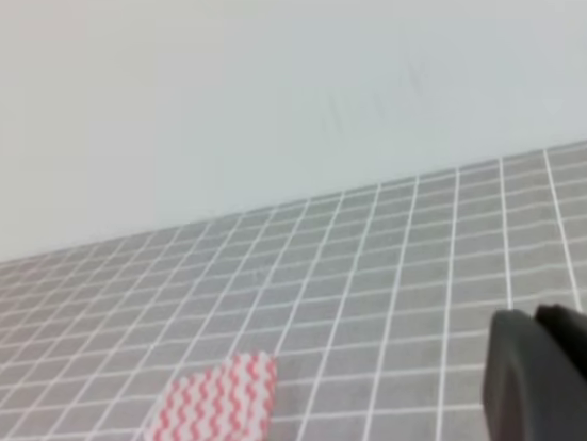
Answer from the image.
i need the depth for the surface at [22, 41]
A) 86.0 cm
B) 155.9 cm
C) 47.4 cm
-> A) 86.0 cm
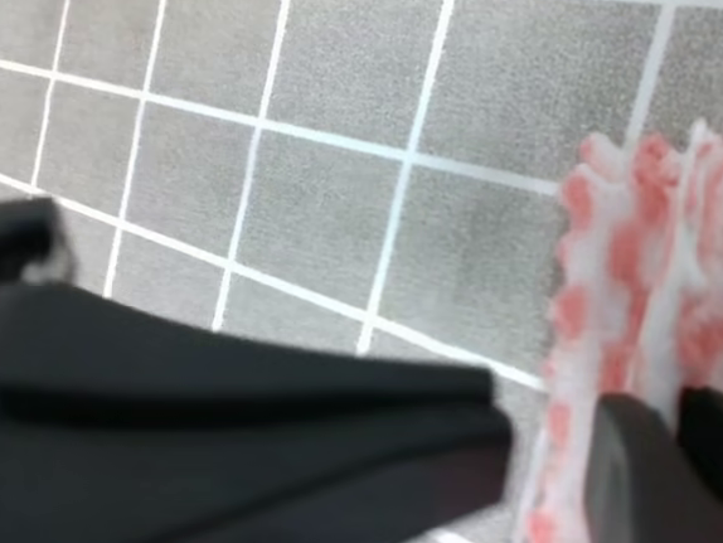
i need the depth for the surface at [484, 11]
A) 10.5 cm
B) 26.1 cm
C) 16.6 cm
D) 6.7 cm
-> C) 16.6 cm
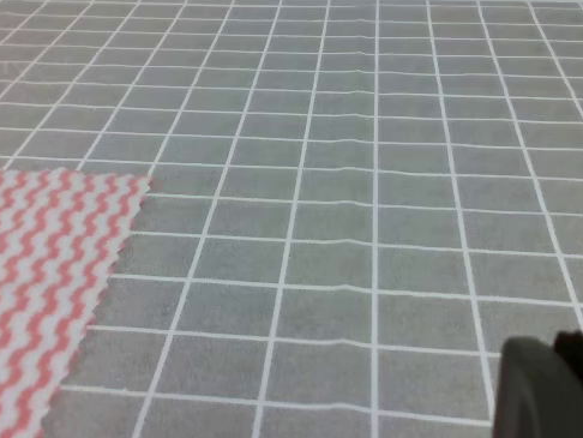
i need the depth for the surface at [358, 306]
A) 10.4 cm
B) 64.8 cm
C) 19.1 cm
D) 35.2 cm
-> D) 35.2 cm
